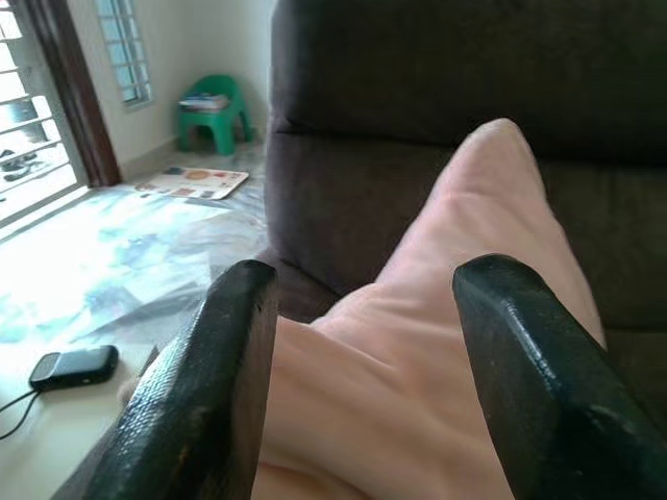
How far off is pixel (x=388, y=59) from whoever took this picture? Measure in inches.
Somewhere near 19.5 in.
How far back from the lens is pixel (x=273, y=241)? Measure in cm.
The camera is 62.2 cm from pixel (x=273, y=241).
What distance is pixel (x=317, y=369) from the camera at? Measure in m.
About 0.164 m from the camera.
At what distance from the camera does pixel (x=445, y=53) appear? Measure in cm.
The depth is 47.6 cm.
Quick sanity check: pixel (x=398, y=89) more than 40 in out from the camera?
no
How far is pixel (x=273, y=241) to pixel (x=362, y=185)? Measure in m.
Somewhere around 0.164 m.
